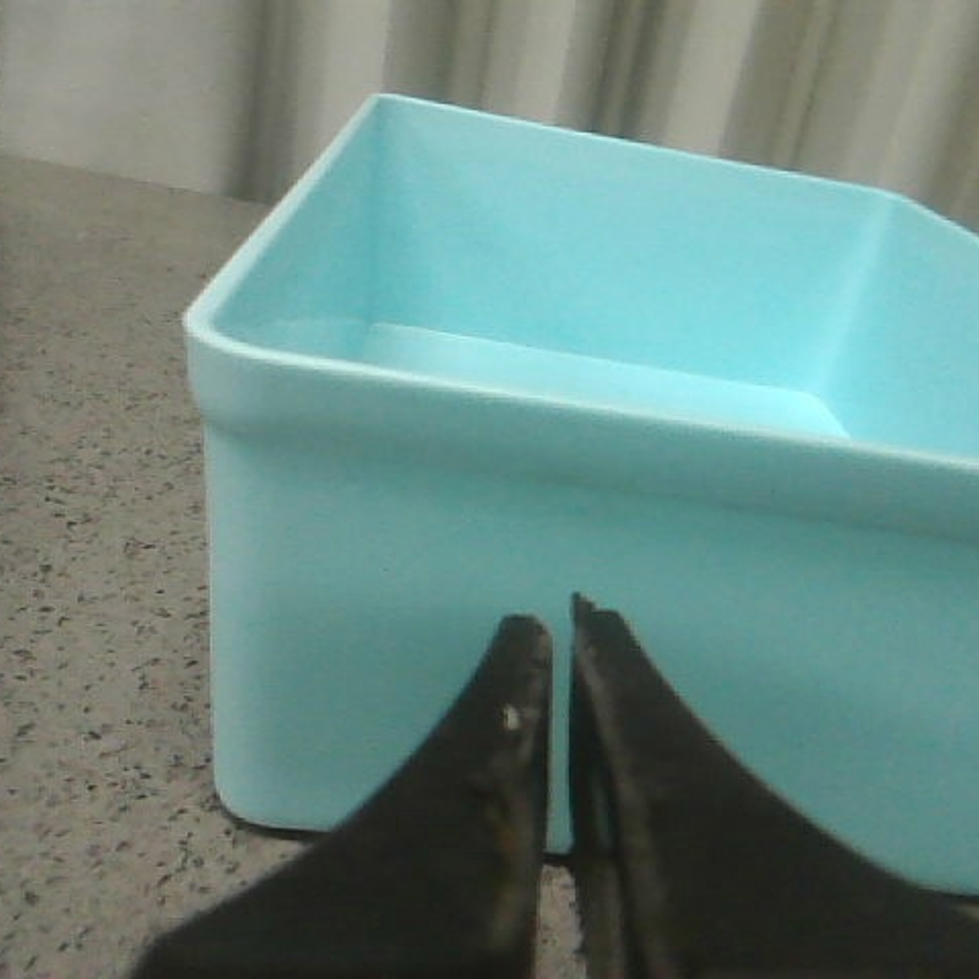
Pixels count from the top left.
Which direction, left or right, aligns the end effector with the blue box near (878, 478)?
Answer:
right
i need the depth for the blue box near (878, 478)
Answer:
156 millimetres
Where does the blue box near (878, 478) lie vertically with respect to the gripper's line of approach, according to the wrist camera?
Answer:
up 13 millimetres
